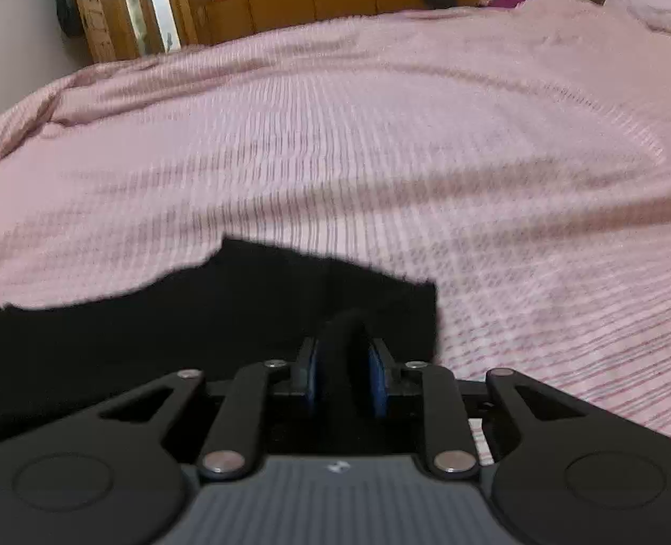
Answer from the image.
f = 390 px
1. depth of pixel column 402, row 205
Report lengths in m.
0.284
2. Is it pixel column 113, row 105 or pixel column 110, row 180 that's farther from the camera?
pixel column 113, row 105
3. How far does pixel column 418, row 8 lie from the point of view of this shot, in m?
2.214
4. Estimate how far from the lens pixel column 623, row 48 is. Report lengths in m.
0.591
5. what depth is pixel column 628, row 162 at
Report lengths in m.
0.266
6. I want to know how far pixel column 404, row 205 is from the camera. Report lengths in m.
0.283
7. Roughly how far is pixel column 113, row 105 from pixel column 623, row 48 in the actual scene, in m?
1.140
